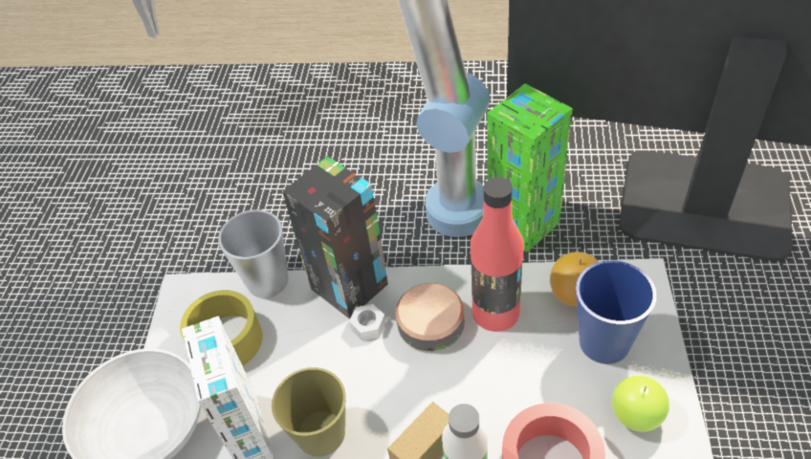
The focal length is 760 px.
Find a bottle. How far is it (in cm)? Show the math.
Location: (496, 260)
Edges: (471, 254), (522, 254)
Size in the image = 522 - 471 = 51 px
True size ≈ 5.7 cm
Distance = focal length × true size / size in the image = 760 × 5.7 / 51 = 84.9 cm
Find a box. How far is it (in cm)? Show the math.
Location: (530, 158)
Edges: (487, 163), (564, 172)
Size in the image = √((564 - 487)² + (172 - 163)²) = 78 px
True size ≈ 9.9 cm
Distance = focal length × true size / size in the image = 760 × 9.9 / 78 = 96.5 cm
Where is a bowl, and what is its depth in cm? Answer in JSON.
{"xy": [133, 408], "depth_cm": 91.5}
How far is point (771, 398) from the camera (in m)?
0.865
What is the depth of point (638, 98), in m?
0.950
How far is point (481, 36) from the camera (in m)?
2.520
